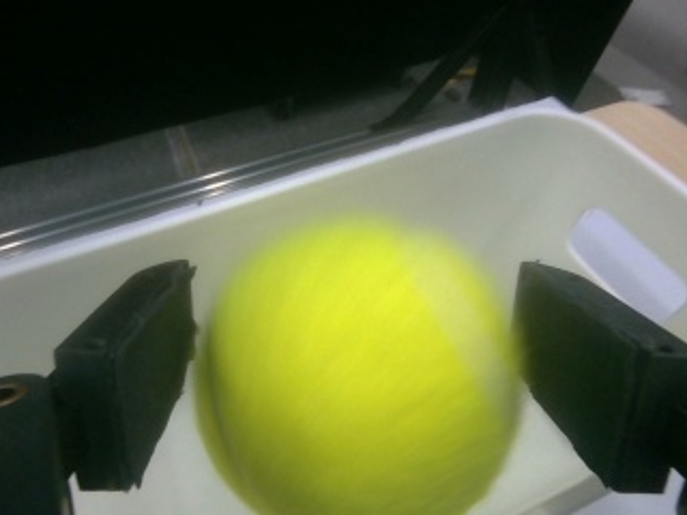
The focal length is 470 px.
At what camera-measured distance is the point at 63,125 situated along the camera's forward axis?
101.2 centimetres

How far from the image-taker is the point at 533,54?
1.224m

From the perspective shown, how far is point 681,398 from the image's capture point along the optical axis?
71 mm

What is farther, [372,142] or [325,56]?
[372,142]

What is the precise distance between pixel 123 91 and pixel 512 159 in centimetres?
105.9

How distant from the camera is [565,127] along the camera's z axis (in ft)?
0.516

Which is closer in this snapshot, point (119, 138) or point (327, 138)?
point (119, 138)

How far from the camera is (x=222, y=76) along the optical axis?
42.55 inches

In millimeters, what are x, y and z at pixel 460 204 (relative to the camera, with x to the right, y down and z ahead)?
(41, -19, 169)

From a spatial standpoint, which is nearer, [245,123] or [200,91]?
[200,91]

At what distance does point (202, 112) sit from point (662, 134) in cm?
102.7

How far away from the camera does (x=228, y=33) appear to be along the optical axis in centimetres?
99.4

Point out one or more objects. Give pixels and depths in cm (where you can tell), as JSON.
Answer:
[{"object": "yellow tennis ball", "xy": [355, 372]}, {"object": "white bin", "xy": [458, 181], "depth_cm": 16.0}]

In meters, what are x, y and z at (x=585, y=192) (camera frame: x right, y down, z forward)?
(0.082, -0.022, 0.165)

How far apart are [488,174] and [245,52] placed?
1.029 meters

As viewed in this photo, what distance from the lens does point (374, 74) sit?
1277 millimetres

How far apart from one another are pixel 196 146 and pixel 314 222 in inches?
49.60

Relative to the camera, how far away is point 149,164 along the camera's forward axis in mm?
1237
